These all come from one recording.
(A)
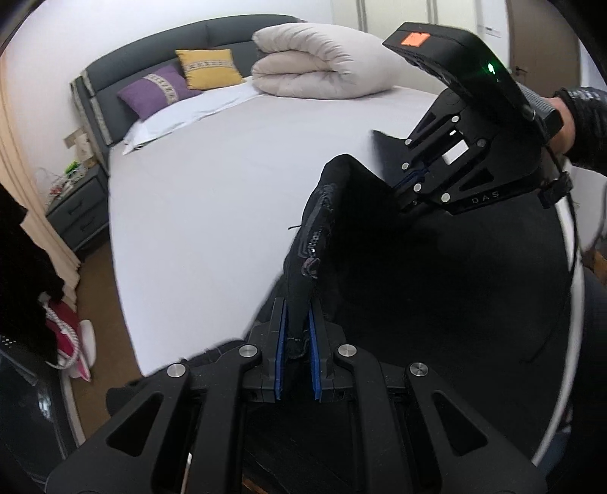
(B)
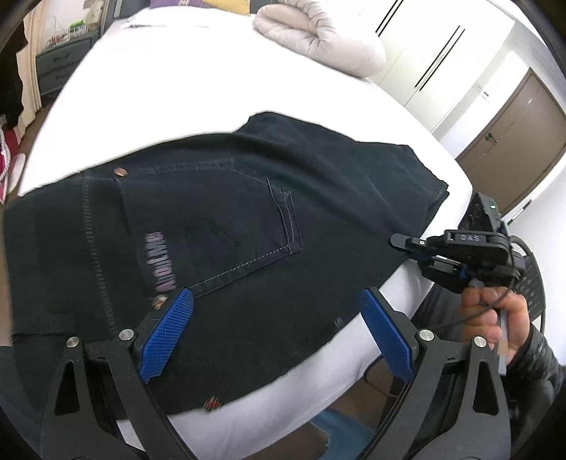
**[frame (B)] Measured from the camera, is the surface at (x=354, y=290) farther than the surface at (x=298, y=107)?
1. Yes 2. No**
2

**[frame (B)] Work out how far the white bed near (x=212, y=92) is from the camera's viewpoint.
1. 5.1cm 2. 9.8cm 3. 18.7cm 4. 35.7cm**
4

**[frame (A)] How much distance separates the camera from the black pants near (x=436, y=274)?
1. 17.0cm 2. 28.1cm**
1

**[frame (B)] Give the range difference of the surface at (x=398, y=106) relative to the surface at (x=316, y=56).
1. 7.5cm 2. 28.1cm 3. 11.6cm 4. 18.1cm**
4

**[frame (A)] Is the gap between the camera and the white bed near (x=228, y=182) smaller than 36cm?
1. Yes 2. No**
2

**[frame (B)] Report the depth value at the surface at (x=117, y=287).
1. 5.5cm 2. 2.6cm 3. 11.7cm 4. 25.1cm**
3

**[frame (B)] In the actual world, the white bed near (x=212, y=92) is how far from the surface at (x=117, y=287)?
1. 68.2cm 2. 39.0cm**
2

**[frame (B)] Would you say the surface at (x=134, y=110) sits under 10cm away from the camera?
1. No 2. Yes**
1

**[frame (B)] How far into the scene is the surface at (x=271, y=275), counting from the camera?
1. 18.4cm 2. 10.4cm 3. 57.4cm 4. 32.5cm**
1

